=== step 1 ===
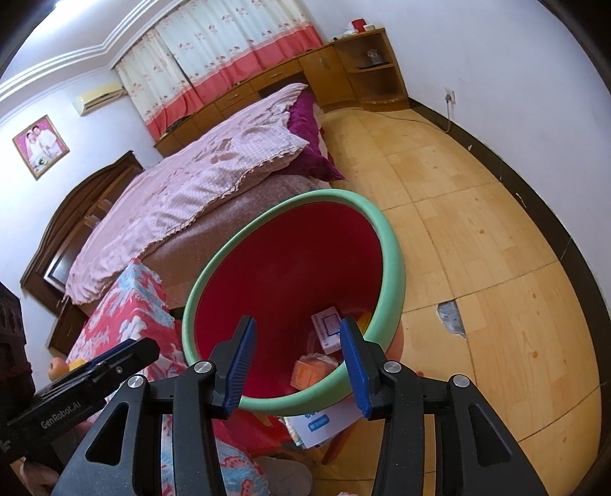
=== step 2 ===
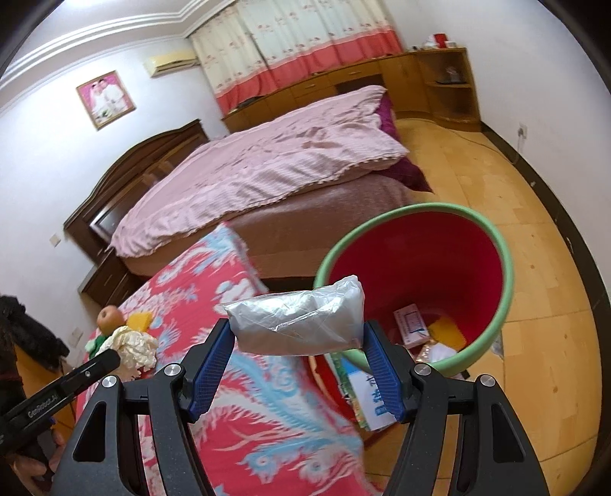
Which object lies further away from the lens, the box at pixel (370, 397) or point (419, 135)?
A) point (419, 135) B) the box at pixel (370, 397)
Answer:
A)
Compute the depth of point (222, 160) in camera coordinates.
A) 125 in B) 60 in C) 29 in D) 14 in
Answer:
B)
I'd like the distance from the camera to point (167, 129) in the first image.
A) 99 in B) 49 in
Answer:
A)
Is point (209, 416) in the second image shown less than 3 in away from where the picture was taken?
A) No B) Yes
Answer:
A)
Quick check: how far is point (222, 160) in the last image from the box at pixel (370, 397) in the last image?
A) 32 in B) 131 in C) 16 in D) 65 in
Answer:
D)
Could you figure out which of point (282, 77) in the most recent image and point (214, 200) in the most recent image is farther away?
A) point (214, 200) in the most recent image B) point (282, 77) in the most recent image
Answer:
B)
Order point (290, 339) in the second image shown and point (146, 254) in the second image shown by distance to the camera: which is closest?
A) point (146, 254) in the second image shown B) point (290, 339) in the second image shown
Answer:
B)
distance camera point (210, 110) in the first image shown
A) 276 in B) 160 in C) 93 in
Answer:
C)
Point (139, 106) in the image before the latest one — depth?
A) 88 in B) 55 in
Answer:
A)
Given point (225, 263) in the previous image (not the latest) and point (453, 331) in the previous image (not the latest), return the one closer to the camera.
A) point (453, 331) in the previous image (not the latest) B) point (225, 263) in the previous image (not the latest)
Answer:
B)
